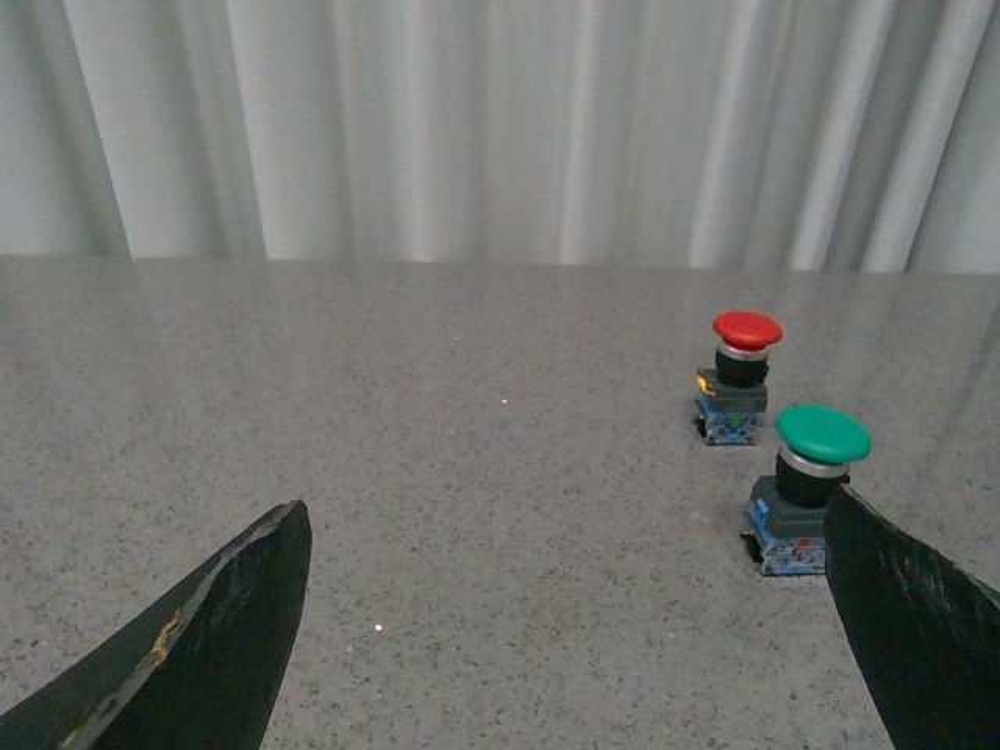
how far do the fingers have to go forward to get to the green button at (821, 433)
roughly 0.144 m
The distance from the gripper fingertips to the red-capped button at (747, 332) is what?
roughly 0.289 m
What's the sideways correction so the jaws line up with the green button at (821, 433)?
0.131 m right
